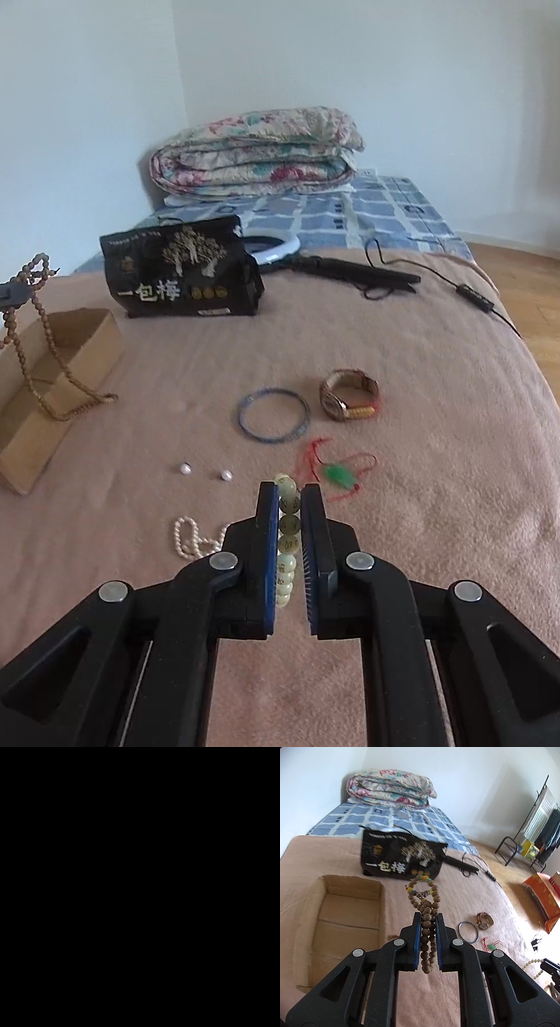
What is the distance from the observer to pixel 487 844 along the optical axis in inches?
77.86

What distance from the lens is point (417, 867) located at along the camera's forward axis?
0.383m

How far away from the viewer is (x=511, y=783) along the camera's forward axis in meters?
1.120

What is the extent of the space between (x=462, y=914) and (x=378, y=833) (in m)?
0.327

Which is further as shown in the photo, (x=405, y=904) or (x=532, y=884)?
(x=532, y=884)

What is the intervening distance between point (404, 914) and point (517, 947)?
1.345 ft

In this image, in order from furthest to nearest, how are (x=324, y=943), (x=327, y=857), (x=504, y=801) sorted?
1. (x=504, y=801)
2. (x=327, y=857)
3. (x=324, y=943)

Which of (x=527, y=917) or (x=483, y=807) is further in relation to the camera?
(x=483, y=807)

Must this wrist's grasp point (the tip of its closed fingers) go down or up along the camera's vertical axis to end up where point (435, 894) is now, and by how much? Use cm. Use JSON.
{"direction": "up", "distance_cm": 2.3}

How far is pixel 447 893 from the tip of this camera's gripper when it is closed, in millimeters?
308

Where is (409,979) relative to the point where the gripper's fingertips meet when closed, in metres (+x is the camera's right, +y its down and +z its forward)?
(-0.030, 0.159, 0.092)

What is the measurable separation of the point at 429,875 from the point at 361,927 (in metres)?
0.245

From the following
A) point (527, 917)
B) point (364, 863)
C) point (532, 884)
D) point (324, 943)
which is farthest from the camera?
point (532, 884)

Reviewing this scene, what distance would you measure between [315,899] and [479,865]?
2.244ft

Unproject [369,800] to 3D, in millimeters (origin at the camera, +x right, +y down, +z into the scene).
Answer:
(-410, -672, 829)

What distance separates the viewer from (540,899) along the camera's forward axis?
1134 mm

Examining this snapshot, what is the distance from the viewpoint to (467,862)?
59.9 centimetres

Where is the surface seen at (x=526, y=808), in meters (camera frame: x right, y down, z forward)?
(1.796, -1.326, 1.402)

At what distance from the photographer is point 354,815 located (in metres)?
0.668

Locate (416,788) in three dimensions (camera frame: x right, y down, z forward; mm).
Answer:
(-39, -758, 827)

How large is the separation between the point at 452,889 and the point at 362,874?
29.5 centimetres

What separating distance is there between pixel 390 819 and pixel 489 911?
73.4 centimetres

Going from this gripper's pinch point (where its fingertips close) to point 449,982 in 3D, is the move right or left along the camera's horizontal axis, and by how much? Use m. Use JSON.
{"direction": "right", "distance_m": 0.055}

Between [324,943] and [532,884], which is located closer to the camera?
[324,943]

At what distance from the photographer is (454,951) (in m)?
0.072

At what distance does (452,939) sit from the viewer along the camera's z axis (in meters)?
0.083

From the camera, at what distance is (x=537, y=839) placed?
1553mm
